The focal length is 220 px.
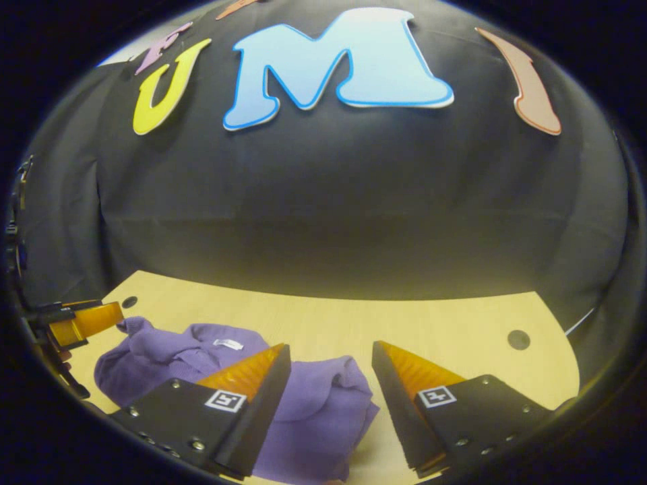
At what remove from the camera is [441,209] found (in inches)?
10.70

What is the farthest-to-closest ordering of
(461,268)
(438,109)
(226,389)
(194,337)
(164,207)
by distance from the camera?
(164,207)
(461,268)
(194,337)
(438,109)
(226,389)

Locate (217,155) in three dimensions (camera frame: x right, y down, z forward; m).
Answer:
(-0.179, -0.167, 0.305)

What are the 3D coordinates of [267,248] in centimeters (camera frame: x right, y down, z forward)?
(-9.6, 1.2, 35.9)

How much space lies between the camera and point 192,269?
429mm

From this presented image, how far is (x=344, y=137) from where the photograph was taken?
25.6cm

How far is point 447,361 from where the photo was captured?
220 millimetres

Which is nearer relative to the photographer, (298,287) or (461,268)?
(461,268)

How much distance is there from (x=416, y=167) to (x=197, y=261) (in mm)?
458

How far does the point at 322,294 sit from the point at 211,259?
0.777ft

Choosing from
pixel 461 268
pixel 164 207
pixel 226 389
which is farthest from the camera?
pixel 164 207

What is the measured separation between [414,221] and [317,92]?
251 millimetres

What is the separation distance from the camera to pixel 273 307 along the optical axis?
1.186 ft

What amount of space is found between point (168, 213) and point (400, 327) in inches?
20.43

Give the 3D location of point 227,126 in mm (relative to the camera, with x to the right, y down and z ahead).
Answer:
(-158, -216, 280)

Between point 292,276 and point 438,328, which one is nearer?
point 438,328

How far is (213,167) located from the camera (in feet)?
1.03

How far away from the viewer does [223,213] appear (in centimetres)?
34.7

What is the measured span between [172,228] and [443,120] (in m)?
0.55

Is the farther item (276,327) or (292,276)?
(292,276)

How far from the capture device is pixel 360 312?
13.34 inches

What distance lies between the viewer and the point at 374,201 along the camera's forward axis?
0.29 m

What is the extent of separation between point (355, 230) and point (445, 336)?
23.5 centimetres
